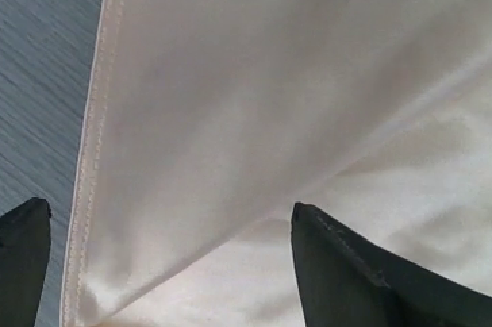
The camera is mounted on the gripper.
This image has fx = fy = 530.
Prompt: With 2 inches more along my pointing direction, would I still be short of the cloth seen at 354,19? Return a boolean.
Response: true

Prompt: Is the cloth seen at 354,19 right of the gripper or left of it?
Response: right

